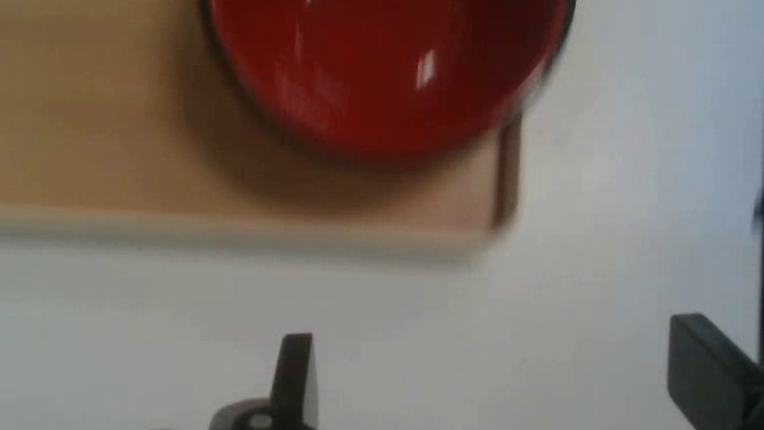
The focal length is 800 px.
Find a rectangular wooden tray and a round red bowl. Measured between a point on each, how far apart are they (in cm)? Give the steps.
Rectangular wooden tray: pixel (76, 101), depth ≈ 38.7 cm
Round red bowl: pixel (387, 24), depth ≈ 39.1 cm
Gap in the image plane ≈ 15.5 cm
Depth gap = 39.1 - 38.7 = 0.4 cm
Straight-line distance = sqrt(gap in the image plane^2 + depth gap^2) = sqrt(15.5^2 + 0.4^2) = 15.5 cm
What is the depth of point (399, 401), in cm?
37.6
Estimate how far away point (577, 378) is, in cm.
38.0
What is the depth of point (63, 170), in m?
0.383
